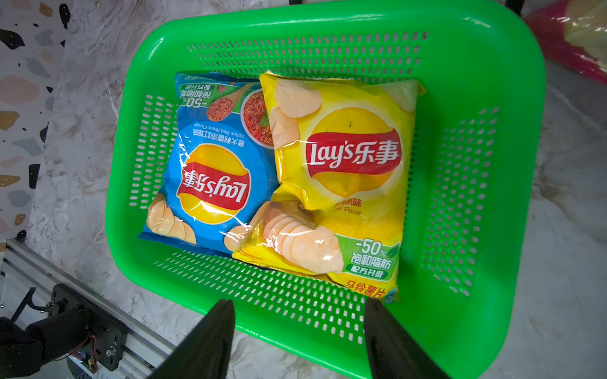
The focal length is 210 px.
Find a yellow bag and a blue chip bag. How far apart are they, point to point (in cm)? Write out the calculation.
Yellow bag: at (327, 231), depth ≈ 17.3 cm
Blue chip bag: at (220, 174), depth ≈ 22.0 cm
Offset in the image plane ≈ 11.4 cm
Depth offset = 22.0 − 17.3 = 4.7 cm
Total distance = √(offset in the image plane² + depth offset²) = √(11.4² + 4.7²) = 12.3 cm
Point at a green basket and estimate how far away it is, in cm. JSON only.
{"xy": [460, 45], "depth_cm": 15.8}
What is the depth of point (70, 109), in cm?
44.1
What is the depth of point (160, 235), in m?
0.25
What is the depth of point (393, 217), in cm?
17.3
